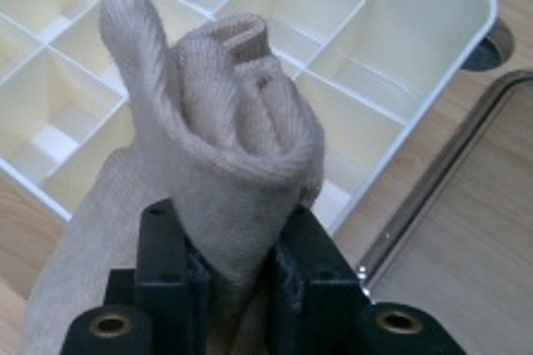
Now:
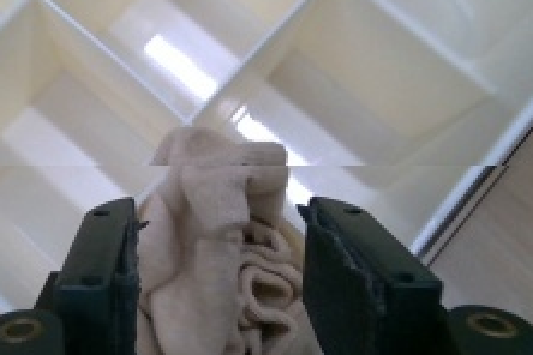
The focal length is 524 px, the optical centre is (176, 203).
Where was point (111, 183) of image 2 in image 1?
hidden
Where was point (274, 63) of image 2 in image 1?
hidden
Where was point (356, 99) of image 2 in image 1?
[332, 149]
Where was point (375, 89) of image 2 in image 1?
[342, 139]
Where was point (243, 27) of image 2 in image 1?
hidden
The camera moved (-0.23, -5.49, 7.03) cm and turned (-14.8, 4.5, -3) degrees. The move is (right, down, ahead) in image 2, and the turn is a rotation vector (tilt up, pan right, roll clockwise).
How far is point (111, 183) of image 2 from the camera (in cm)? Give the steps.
Same point in image 1: hidden, so can't triangulate
Depth ≈ 18.2 cm
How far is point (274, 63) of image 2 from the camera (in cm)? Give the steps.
Same point in image 1: hidden, so can't triangulate
Depth ≈ 18.2 cm
